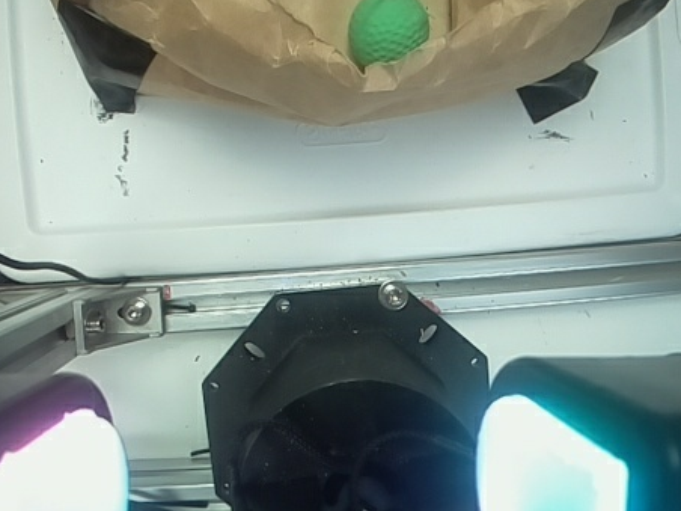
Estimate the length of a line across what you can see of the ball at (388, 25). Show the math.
True span ≈ 4.3 cm
Edges: (349, 32), (428, 18)
Span in pixels = √((428 − 349)² + (32 − 18)²) = 80 px
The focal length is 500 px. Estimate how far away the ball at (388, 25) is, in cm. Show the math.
Distance from the camera = focal length × true span / span in pixels = 500 × 4.3 / 80 = 26.9 cm
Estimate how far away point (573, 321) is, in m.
0.277
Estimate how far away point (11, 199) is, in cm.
29.7
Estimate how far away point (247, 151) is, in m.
0.288
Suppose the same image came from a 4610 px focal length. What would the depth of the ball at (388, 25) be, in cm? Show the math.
Distance from the camera = focal length × true span / span in pixels = 4610 × 4.3 / 80 = 247.8 cm
